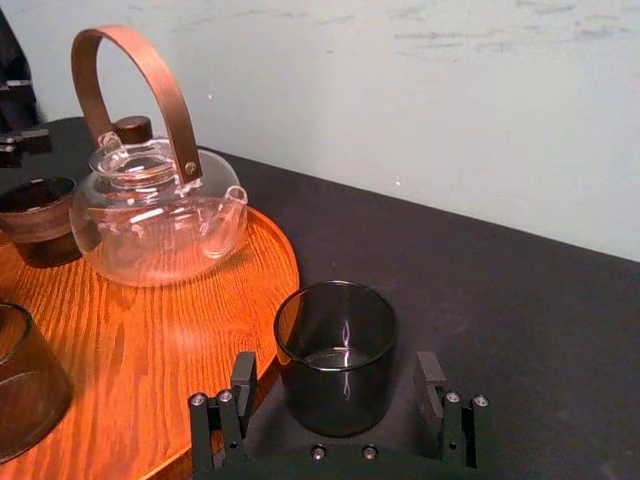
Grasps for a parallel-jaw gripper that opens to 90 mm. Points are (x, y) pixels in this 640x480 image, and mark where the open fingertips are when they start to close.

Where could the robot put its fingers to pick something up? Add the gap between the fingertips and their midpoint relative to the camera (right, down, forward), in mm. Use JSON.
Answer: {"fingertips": [[261, 360], [413, 355]], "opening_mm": 87, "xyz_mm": [8, 64, 224]}

